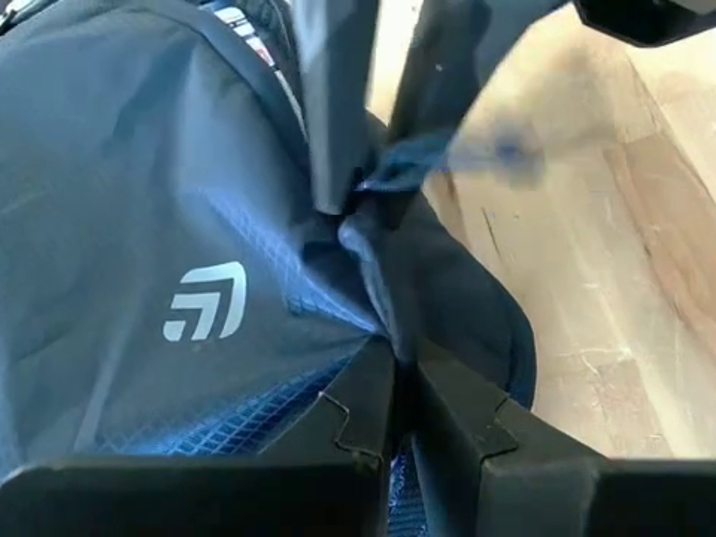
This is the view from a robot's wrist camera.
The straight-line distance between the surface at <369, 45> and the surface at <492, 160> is 143mm.
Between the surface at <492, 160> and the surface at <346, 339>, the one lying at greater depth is the surface at <492, 160>.
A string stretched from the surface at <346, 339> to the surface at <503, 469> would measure 74mm.
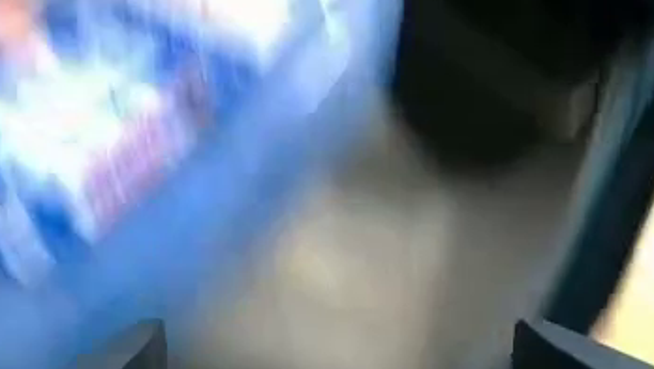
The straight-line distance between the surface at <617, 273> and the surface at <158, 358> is 238mm.
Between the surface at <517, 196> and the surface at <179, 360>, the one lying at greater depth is the surface at <517, 196>.
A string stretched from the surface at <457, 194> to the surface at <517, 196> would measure 29mm.
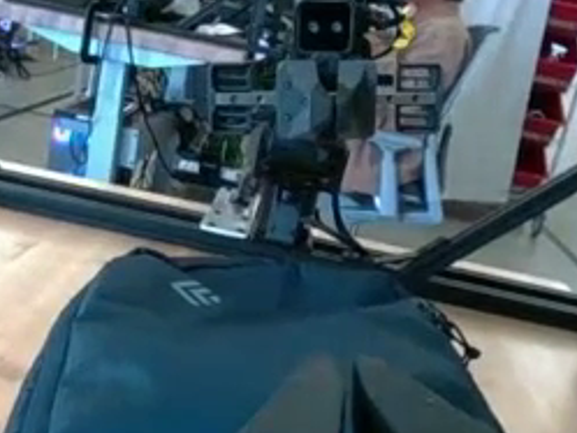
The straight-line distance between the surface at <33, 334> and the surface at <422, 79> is 357mm.
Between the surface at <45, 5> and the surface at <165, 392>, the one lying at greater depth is the surface at <45, 5>.
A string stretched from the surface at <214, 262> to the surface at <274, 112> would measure 174mm.
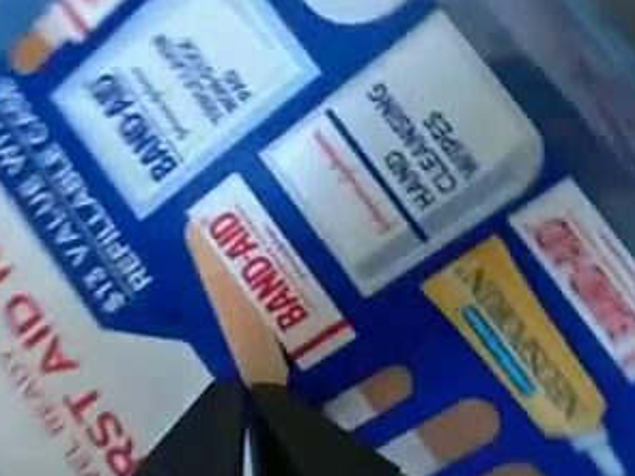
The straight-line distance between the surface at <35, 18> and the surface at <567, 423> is 104mm.
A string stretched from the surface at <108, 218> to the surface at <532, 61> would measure 67mm.
